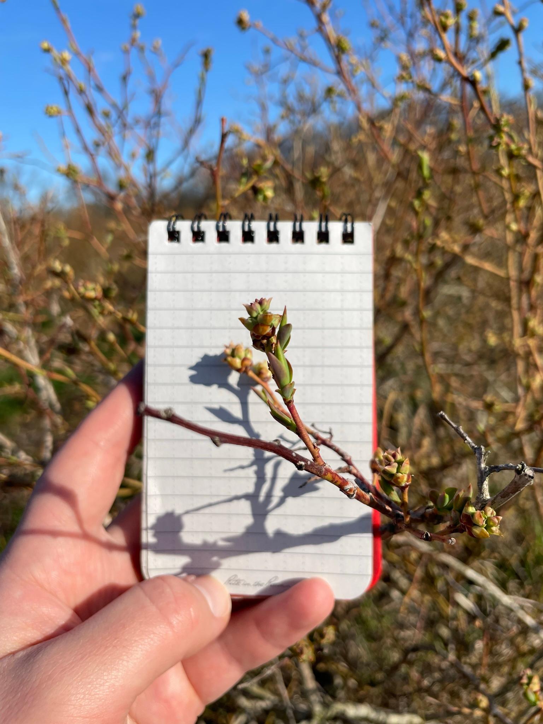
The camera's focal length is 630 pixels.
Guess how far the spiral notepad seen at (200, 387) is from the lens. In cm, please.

22.2 centimeters

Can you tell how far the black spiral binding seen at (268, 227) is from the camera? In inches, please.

8.7 inches

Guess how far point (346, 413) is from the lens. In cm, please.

22.1 centimeters

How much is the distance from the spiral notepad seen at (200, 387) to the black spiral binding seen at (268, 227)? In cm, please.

6.1 centimeters

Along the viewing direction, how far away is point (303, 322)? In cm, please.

22.2 centimeters

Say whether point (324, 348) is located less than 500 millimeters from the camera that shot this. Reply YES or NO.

YES

